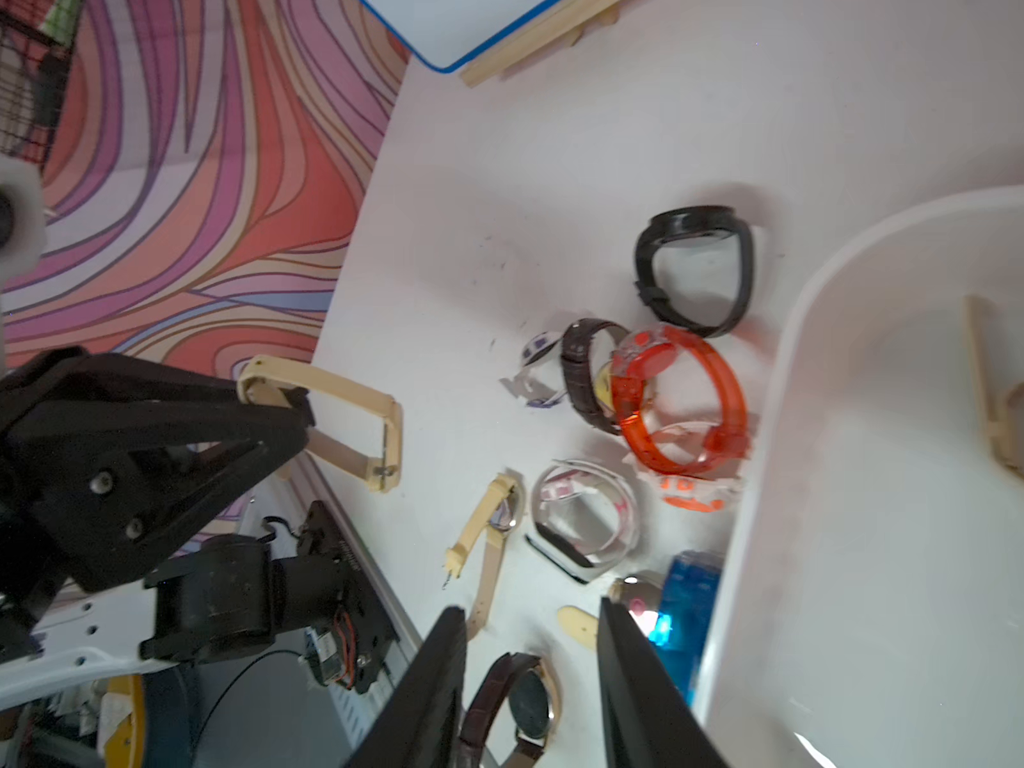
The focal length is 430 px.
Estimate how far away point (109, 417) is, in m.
0.147
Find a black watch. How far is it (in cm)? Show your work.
Location: (704, 219)
Edges: (636, 271), (754, 271)
Size in pixels = 754 - 636 = 118 px
Physical size ≈ 6.5 cm
Distance from the camera = focal length × physical size / size in pixels = 430 × 6.5 / 118 = 23.7 cm
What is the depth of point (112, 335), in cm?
50.2
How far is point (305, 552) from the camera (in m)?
0.472
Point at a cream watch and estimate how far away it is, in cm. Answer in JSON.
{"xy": [495, 516], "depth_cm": 33.0}
